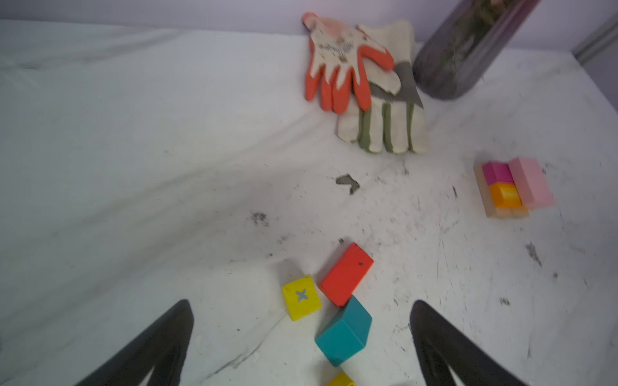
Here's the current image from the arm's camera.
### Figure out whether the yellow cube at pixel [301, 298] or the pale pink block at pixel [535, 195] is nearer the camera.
The yellow cube

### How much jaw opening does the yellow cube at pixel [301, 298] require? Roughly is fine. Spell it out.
Three centimetres

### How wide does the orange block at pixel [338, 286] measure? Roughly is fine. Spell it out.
Three centimetres

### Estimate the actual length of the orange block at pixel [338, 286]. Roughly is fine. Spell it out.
Six centimetres

